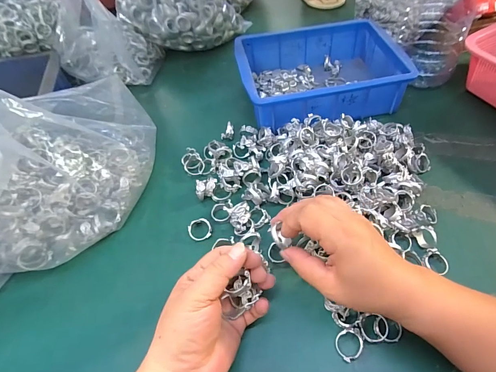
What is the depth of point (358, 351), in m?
0.269
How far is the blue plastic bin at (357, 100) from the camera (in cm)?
47.9
